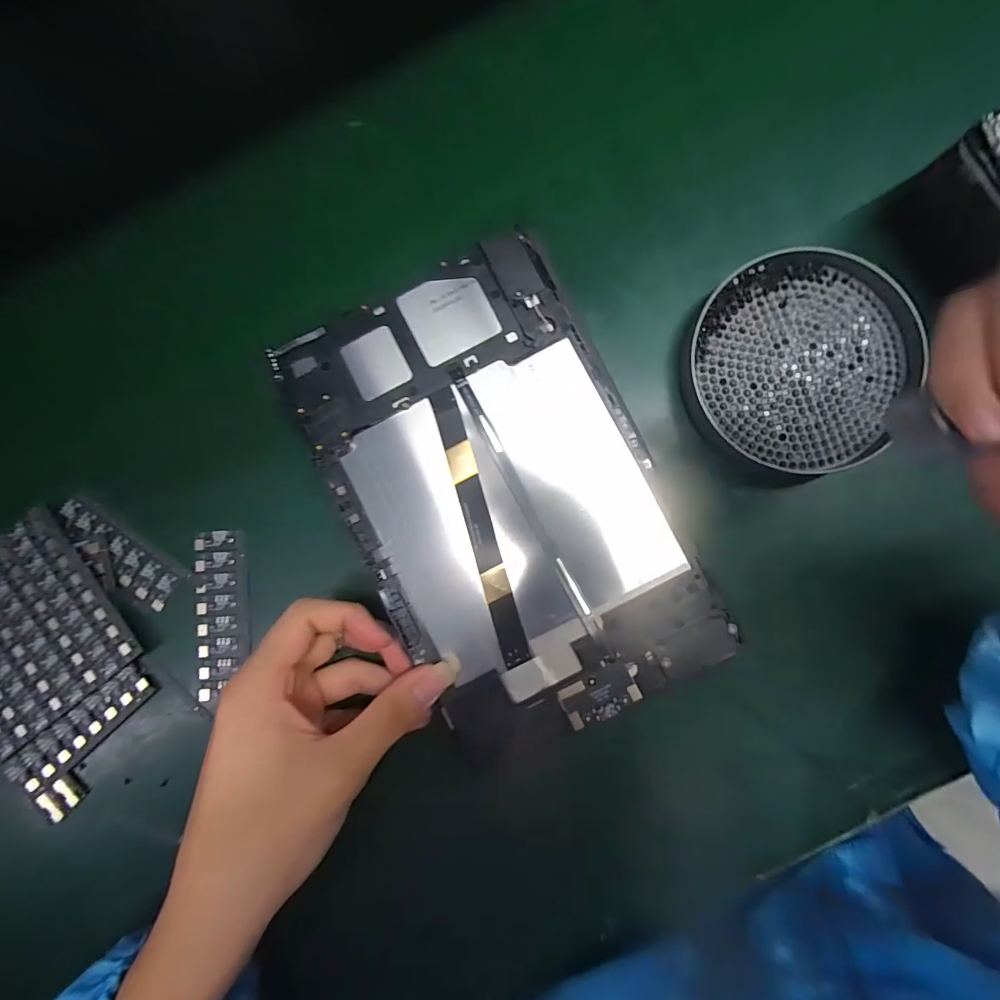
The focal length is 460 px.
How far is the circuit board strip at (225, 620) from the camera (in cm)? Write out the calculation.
Edge pixels: (207, 531), (213, 712)
Real size ≈ 10.5 cm
Apparent size = √((213 - 207)² + (712 - 531)²) = 181 px
Distance from the camera = focal length × real size / apparent size = 460 × 10.5 / 181 = 26.7 cm
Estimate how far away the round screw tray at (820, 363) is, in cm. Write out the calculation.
Edge pixels: (683, 360), (928, 360)
Real size ≈ 13.4 cm
Apparent size = 928 - 683 = 245 px
Distance from the camera = focal length × real size / apparent size = 460 × 13.4 / 245 = 25.2 cm
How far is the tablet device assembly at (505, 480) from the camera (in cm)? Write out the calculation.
Edge pixels: (401, 294), (615, 716)
Real size ≈ 24.3 cm
Apparent size = √((615 - 401)² + (716 - 294)²) = 473 px
Distance from the camera = focal length × real size / apparent size = 460 × 24.3 / 473 = 23.6 cm
